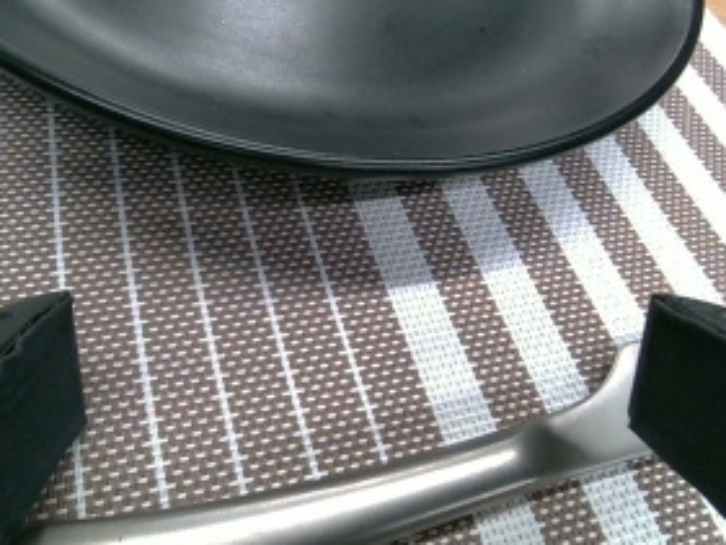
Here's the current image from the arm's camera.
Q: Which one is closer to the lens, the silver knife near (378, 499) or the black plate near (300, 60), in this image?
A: The silver knife.
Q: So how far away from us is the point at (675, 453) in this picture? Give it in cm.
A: 8.4 cm.
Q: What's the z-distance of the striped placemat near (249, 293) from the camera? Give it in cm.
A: 11.1 cm.
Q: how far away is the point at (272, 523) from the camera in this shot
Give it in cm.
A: 8.6 cm.
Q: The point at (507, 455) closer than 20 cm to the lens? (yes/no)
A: Yes.
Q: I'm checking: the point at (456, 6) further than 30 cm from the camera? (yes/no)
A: No.
